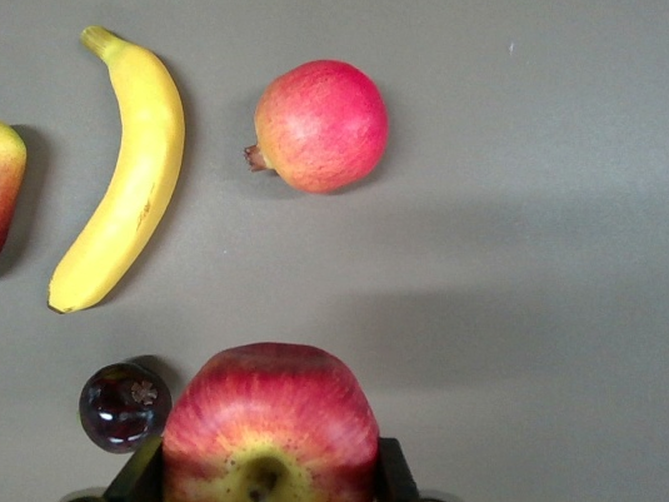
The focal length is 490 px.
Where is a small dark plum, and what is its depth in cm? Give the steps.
Location: (124, 406)
Edges: (85, 432), (163, 380)
Span in the image = sqrt((163 - 85)**2 + (432 - 380)**2) = 94 px
True span ~ 5.9 cm
Depth = focal length * true span / span in the image = 490 * 5.9 / 94 = 30.8 cm
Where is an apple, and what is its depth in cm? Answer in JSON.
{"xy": [270, 480], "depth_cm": 13.5}
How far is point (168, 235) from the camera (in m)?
0.35
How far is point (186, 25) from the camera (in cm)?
32.2
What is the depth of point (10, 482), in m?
0.38
